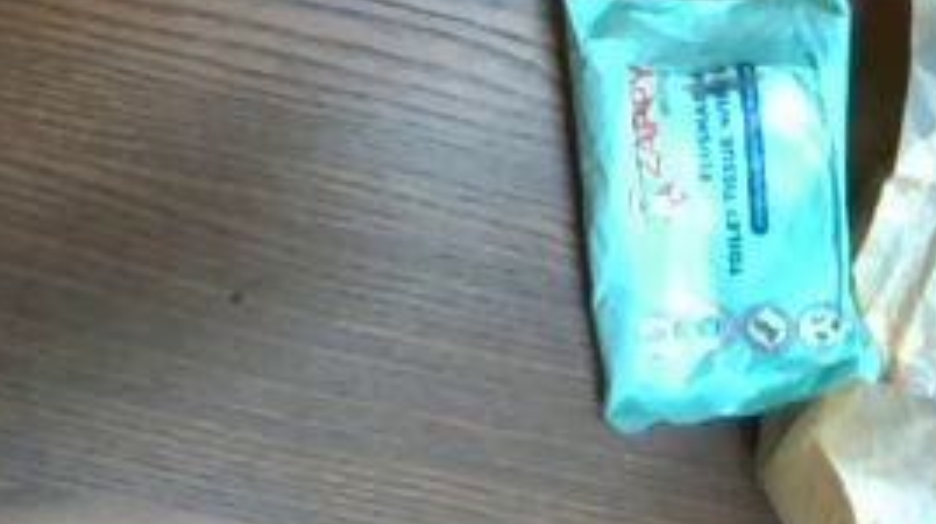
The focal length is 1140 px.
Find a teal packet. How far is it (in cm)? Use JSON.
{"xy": [710, 68], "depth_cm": 30.6}
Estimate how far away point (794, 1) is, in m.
0.31
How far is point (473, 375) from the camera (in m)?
0.33
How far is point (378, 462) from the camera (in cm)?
33.2
